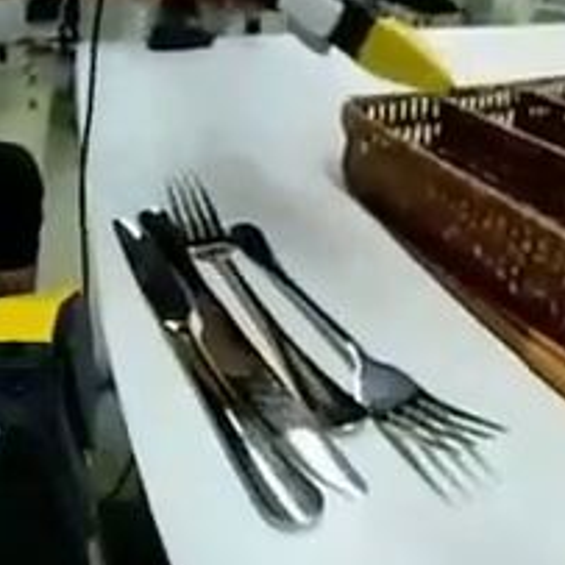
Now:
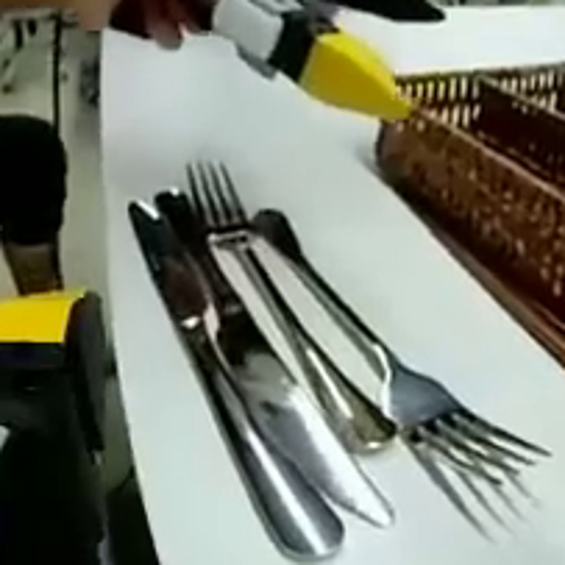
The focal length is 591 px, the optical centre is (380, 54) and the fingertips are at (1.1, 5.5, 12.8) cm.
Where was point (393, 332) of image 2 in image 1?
[362, 329]
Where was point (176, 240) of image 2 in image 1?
[160, 253]
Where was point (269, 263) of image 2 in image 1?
[246, 271]
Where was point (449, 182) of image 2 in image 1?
[411, 194]
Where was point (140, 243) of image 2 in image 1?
[126, 257]
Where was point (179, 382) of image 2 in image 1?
[168, 378]
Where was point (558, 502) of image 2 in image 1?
[515, 474]
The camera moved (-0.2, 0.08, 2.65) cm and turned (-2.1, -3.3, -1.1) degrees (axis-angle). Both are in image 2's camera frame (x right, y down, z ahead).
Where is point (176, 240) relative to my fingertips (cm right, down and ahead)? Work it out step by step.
Same point in image 1: (160, 253)
Lens distortion: too large to triangulate
Depth ≈ 27.9 cm
Right of the camera ≈ -10.4 cm
Down from the camera ≈ 9.6 cm
From the fingertips = (right, down, depth) - fingertips = (-10.4, 9.6, 27.9) - (1.1, 5.5, 12.8) = (-11.5, 4.1, 15.1) cm
Is that point where the fingertips would close? no
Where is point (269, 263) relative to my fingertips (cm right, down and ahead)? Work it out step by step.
Same point in image 1: (246, 271)
Lens distortion: too large to triangulate
Depth ≈ 27.3 cm
Right of the camera ≈ -5.5 cm
Down from the camera ≈ 10.3 cm
From the fingertips = (right, down, depth) - fingertips = (-5.5, 10.3, 27.3) - (1.1, 5.5, 12.8) = (-6.6, 4.8, 14.5) cm
Is that point where the fingertips would close? no
